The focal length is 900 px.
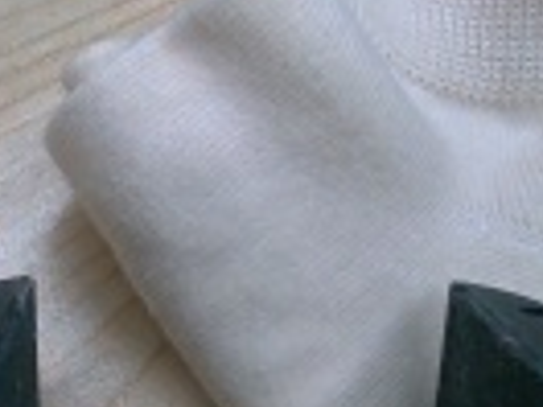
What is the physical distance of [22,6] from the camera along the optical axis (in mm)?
139

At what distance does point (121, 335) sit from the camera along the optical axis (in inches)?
4.47

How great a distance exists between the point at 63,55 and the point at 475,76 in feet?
0.197

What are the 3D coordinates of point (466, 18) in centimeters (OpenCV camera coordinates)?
(2.3, -2.2, 11.6)

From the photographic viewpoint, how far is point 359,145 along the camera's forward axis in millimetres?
99

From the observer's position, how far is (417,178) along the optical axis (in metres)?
0.104

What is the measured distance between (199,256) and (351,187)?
19 mm

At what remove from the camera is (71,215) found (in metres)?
0.121

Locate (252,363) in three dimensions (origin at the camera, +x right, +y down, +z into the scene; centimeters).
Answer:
(-0.2, 1.7, 9.4)

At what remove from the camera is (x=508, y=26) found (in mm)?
115

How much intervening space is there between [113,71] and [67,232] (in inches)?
1.40

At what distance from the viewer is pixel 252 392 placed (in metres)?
0.094

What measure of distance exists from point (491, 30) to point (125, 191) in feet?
0.169

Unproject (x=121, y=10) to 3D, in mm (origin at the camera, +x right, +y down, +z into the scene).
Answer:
(-24, -30, 143)

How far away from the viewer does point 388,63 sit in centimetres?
11.2

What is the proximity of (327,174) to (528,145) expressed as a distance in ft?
0.096

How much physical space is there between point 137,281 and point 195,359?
0.035 ft

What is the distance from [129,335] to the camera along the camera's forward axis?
0.374 ft
